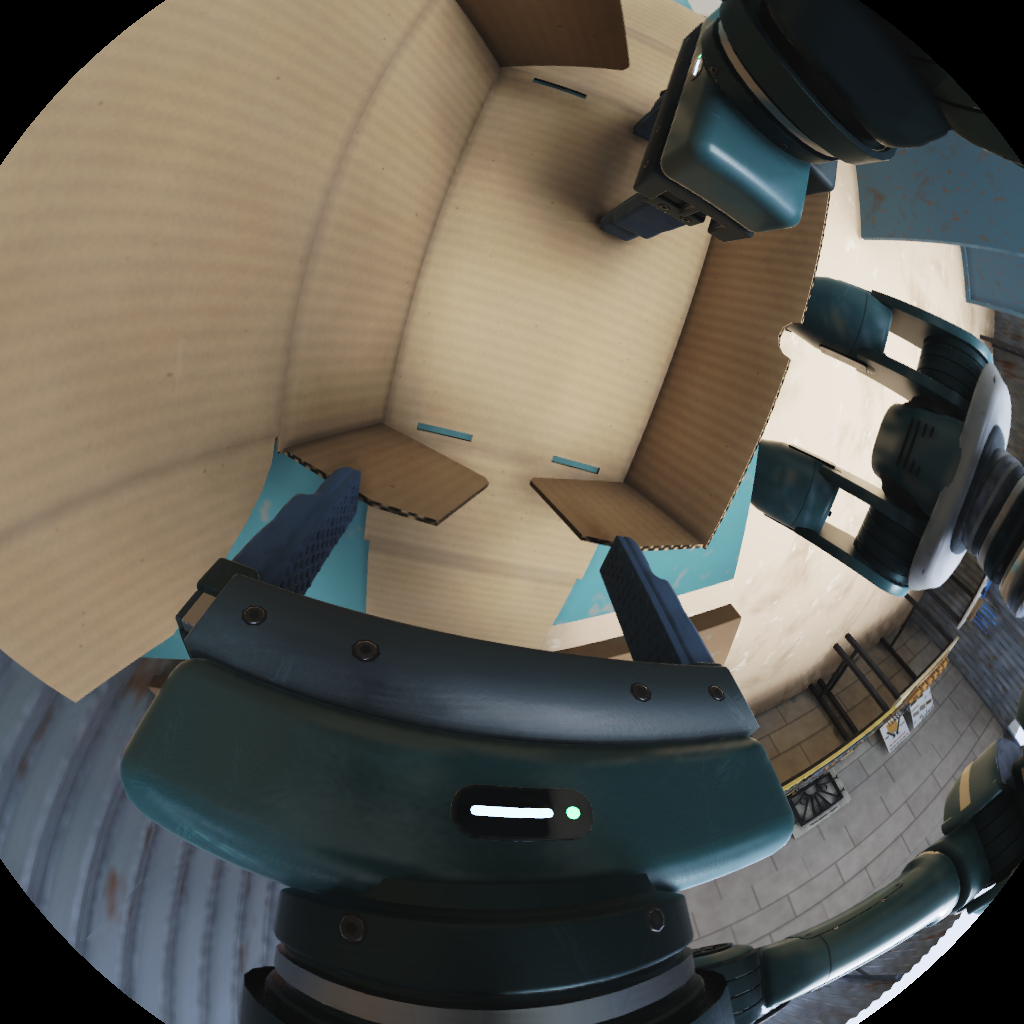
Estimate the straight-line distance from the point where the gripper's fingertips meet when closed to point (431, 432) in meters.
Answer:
0.10

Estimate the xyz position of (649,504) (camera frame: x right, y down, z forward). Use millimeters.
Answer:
(88, -5, 227)

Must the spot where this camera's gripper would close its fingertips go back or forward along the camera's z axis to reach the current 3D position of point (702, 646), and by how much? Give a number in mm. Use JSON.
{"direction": "back", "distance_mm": 52}

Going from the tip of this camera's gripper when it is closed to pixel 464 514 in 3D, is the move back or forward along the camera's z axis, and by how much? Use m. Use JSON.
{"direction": "forward", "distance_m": 0.101}

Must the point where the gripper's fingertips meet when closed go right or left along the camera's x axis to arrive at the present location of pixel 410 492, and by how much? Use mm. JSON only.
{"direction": "left", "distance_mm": 35}

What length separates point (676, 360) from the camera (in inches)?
8.39

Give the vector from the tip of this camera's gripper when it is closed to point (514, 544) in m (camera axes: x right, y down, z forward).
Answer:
(0.012, 0.018, 0.117)

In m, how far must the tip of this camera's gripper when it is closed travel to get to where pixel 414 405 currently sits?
0.10

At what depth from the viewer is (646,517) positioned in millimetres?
207

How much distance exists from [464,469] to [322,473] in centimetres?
8.1

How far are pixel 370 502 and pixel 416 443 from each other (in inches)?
2.90

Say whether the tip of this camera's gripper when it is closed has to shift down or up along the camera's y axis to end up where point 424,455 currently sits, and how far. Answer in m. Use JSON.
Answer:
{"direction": "up", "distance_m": 0.036}

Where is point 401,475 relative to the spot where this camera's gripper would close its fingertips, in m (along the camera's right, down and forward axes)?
(-0.042, -0.022, 0.017)

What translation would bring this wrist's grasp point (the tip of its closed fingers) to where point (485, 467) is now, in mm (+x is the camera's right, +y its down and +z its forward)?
(-7, -34, 87)

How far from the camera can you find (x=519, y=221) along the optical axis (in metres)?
0.17

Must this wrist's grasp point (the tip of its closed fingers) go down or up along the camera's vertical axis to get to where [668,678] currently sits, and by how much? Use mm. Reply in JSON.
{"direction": "down", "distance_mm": 30}

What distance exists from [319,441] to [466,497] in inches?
3.10

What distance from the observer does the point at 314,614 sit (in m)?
0.06

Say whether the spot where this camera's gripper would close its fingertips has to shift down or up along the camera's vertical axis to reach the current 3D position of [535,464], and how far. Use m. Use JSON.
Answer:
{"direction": "up", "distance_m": 0.036}

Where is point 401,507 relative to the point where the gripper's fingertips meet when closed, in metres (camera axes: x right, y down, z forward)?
(-0.035, -0.007, -0.005)
